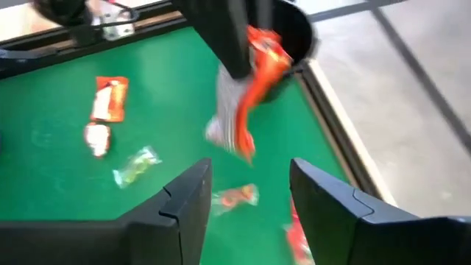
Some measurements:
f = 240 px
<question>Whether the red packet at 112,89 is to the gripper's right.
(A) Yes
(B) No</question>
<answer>(B)</answer>
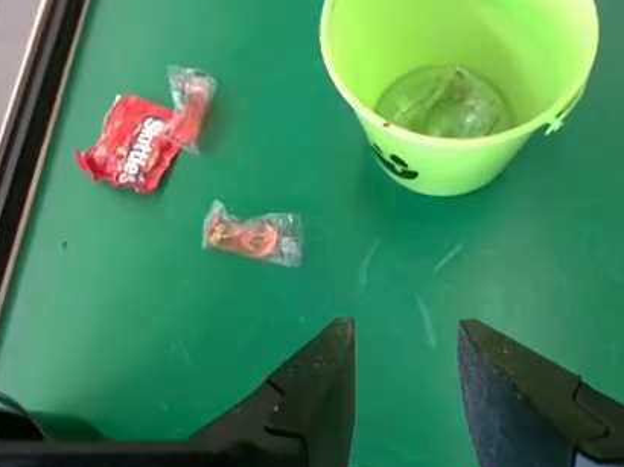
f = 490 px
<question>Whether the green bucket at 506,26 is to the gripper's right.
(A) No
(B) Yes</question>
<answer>(B)</answer>
